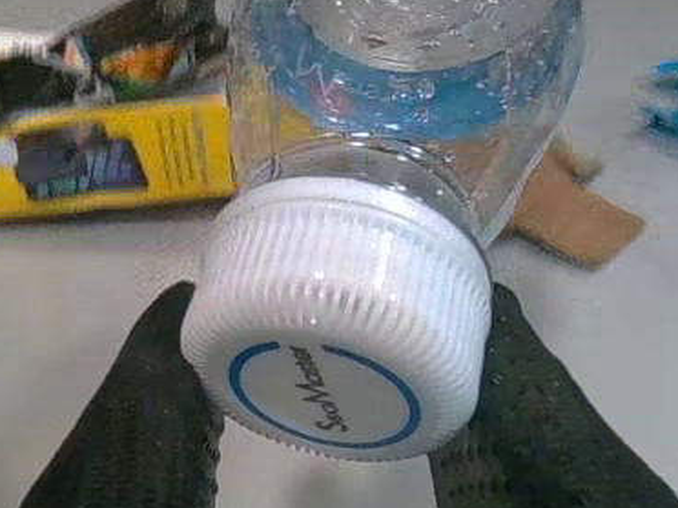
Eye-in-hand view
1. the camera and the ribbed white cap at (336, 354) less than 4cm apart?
no
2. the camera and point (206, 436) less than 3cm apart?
no
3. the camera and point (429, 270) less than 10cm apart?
yes
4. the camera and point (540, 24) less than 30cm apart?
yes
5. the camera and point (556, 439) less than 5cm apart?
no
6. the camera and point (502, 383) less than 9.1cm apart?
yes
